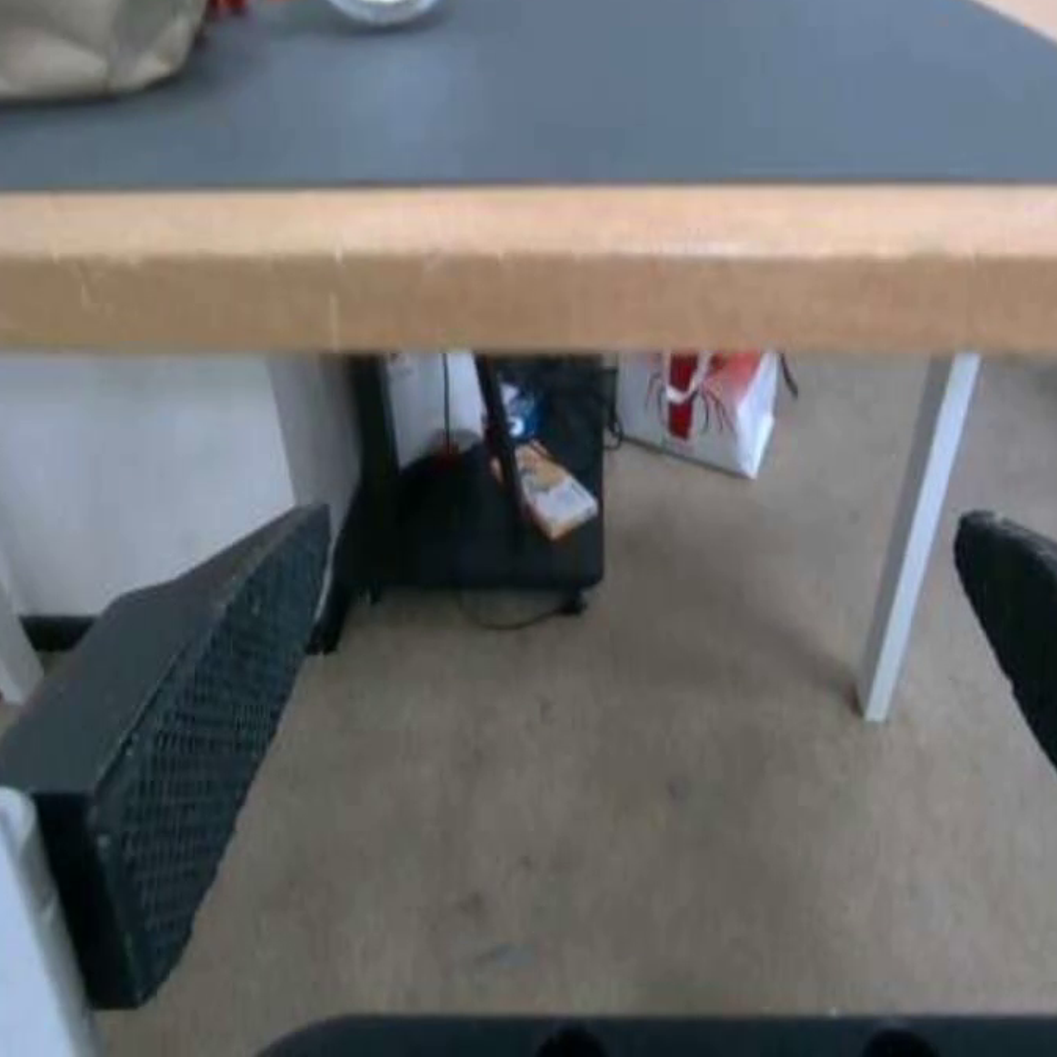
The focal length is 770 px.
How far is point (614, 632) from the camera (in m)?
1.183
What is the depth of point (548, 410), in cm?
145.0
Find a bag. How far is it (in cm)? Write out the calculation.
Position in the image: (699, 407)
Edges: (619, 415), (773, 415)
Apparent span = 773 − 619 = 154 px
Actual span ≈ 30.0 cm
Distance = focal length × actual span / apparent span = 770 × 30.0 / 154 = 150.0 cm
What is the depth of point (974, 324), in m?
0.179
